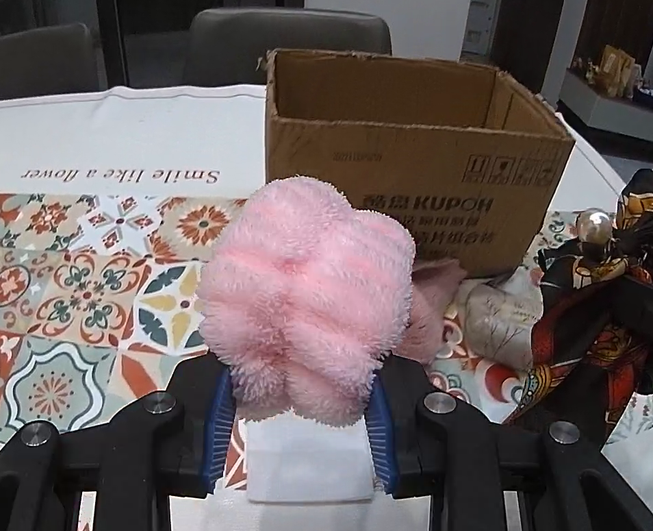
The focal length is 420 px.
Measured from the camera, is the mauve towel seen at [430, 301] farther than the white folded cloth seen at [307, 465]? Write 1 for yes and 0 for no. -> 1
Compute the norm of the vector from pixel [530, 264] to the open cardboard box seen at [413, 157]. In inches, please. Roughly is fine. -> 8 in
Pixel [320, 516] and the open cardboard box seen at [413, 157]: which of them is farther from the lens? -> the open cardboard box seen at [413, 157]
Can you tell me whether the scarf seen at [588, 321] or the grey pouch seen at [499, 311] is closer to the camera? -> the scarf
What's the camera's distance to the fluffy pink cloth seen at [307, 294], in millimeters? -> 94 mm
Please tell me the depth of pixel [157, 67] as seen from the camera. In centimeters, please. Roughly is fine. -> 243 cm
